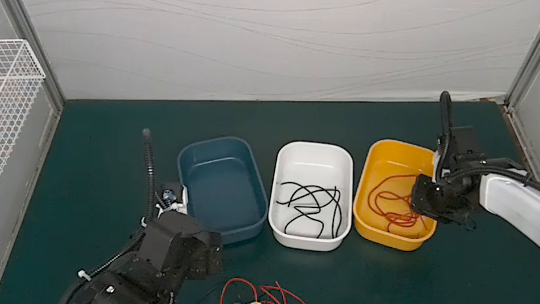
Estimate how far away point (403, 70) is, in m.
1.200
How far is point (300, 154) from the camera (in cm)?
106.2
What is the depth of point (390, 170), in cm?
109.3
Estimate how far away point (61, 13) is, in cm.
105.1
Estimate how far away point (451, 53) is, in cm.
116.5
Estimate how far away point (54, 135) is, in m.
1.181
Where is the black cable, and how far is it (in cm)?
(308, 201), 104.2 cm
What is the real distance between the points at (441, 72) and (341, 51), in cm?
26.2
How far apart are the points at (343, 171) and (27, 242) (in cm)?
68.6
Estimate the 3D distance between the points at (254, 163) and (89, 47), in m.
0.493
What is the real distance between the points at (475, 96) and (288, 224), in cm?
65.1
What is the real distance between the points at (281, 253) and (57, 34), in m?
0.708
